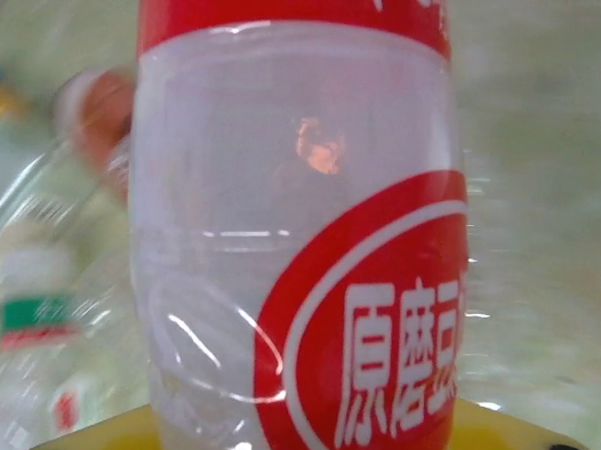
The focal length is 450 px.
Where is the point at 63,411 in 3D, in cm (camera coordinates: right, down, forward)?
(-13.1, 10.3, 24.0)

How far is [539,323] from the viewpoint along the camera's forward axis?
0.205 metres

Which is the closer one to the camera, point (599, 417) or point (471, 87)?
point (599, 417)

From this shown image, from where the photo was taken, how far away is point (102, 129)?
23.3 centimetres

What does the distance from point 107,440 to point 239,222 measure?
0.152 ft

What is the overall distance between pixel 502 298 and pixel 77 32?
0.352m

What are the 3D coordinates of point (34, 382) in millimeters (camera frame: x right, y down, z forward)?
(-151, 89, 246)

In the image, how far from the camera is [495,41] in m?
0.234

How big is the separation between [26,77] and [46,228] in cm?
14.9

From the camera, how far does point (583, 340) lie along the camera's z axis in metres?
0.199

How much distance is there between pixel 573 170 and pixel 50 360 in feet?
0.979

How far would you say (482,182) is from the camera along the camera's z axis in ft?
0.735

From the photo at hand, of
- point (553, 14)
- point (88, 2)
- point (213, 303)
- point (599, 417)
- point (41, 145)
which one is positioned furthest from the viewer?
point (88, 2)

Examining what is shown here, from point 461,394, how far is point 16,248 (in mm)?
265

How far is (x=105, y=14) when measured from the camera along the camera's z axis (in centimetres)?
33.4

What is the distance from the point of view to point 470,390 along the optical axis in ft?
0.690

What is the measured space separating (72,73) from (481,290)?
1.062 ft

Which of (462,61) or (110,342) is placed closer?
(462,61)

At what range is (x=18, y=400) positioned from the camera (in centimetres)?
24.1

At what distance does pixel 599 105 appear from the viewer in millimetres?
212

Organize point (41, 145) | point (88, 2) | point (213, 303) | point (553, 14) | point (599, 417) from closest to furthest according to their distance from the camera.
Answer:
1. point (213, 303)
2. point (599, 417)
3. point (553, 14)
4. point (41, 145)
5. point (88, 2)

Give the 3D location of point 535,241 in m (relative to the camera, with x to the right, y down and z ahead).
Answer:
(0.111, 0.008, 0.212)

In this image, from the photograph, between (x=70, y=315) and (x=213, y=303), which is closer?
(x=213, y=303)
